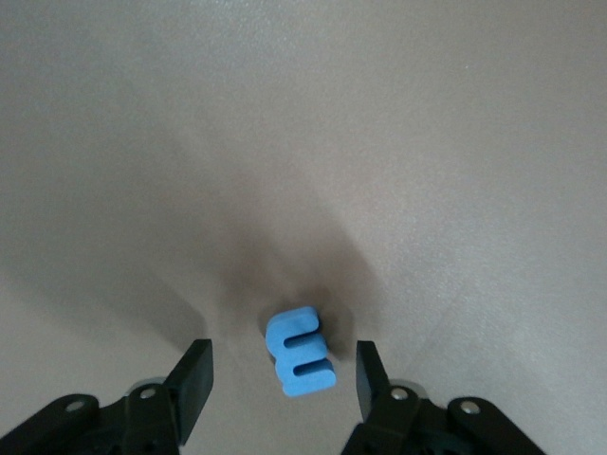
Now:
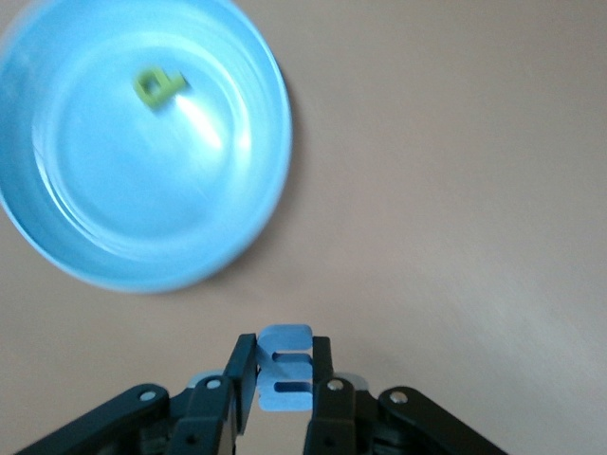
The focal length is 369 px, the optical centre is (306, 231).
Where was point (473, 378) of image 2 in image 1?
[559, 64]
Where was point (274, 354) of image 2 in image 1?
moved
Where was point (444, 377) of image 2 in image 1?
[512, 47]
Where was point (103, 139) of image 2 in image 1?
out of view
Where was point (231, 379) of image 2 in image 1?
on the gripper
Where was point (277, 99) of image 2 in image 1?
out of view
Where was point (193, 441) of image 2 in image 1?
on the gripper
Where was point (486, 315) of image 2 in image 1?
out of view
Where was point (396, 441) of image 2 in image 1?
on the gripper
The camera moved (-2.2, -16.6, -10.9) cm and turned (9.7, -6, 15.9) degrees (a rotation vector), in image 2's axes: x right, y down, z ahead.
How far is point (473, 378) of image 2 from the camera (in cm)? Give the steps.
Same point in image 1: (559, 64)
Lens distortion: small
Corrected for the turn = (559, 64) rotated by (-9.7, 6, -15.9) degrees = (549, 59)
Parallax in y = 59 - 378 = -319 px
Pixels from centre = 59 - 231 = -172 px
Depth = (focal length * move down - pixels from centre * move ahead) / parallax = (369 * (-16.6) - (-172) * (-10.9)) / (-319) = (-6125.4 - 1874.8) / (-319) = -8000.2 / (-319) = 25.1 cm
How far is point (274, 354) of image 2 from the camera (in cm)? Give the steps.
Same point in image 1: it moved, so can't triangulate
Estimated depth ~ 15.0 cm
